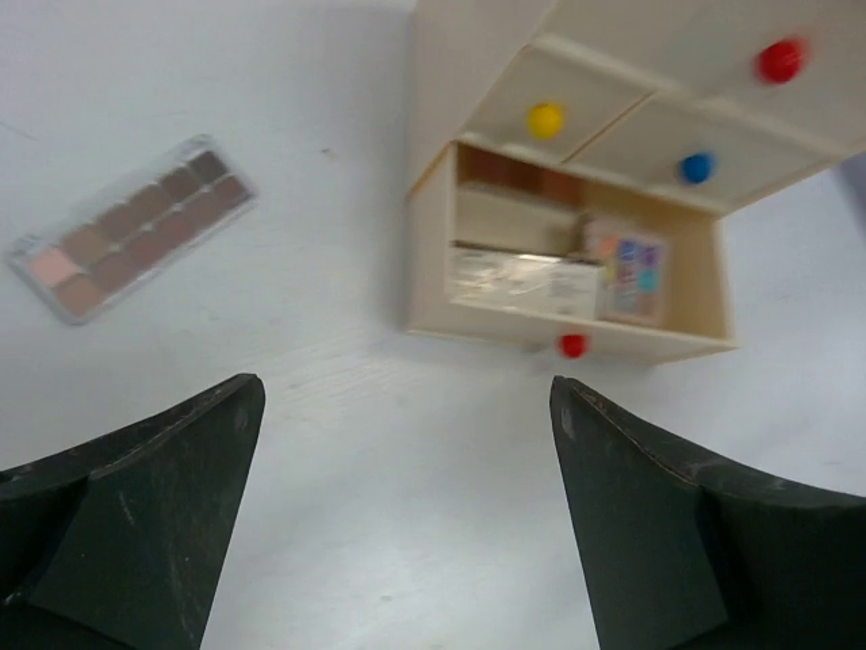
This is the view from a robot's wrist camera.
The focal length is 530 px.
Question: lateral delta fingertips to the long eyeshadow palette located at x=125, y=236
1: right by 6.6 inches 2: left by 6.6 inches
Answer: 2

Question: Is the yellow knob to the gripper's left or to its right?
1: left 2: right
Answer: 2

Question: After a 13 inches push forward along its pointing axis, is the end effector still shy of the long eyeshadow palette located at x=125, y=236?
1: Yes 2: No
Answer: 2

Question: How far must you still advance to be level with the yellow knob?
1: 7.6 inches 2: 4.0 inches
Answer: 1

